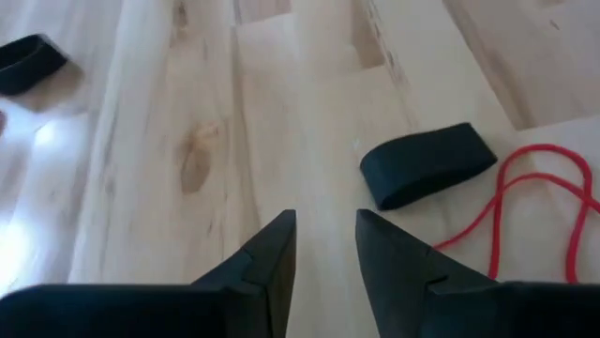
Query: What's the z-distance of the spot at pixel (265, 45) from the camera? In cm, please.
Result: approx. 18.9 centimeters
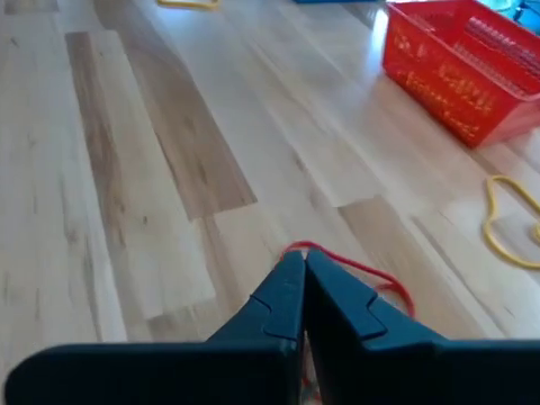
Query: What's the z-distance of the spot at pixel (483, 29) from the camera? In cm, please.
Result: approx. 34.9 centimeters
